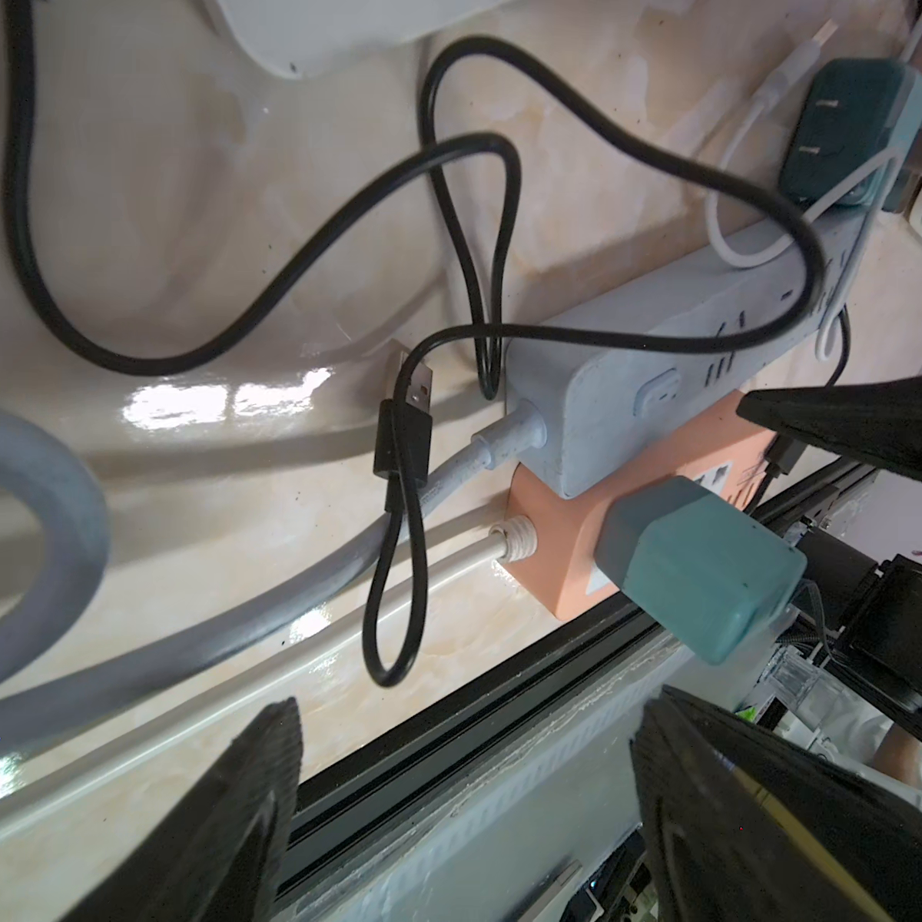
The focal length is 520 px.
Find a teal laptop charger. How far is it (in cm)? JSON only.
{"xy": [867, 101], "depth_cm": 17.2}
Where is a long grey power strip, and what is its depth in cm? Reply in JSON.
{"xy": [611, 398], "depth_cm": 13.9}
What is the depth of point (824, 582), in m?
0.394
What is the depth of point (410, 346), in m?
0.124
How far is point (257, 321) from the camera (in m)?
0.097
